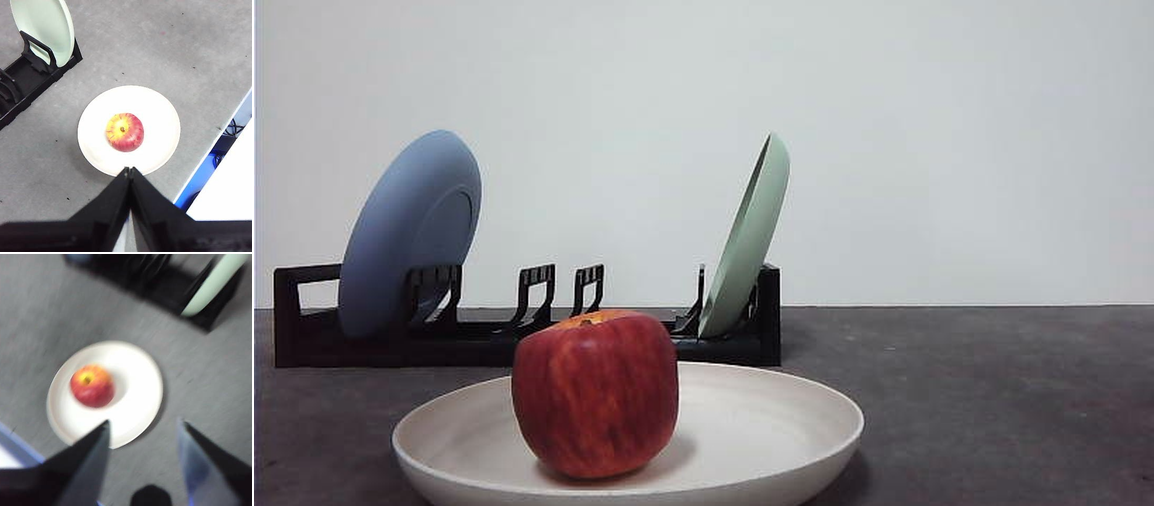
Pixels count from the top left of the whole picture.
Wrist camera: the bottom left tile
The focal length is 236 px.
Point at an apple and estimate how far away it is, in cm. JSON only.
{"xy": [92, 385], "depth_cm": 37.9}
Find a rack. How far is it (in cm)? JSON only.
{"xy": [149, 277], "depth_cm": 51.1}
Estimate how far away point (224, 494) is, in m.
0.077
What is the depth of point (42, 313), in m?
0.538
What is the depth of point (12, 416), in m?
0.434
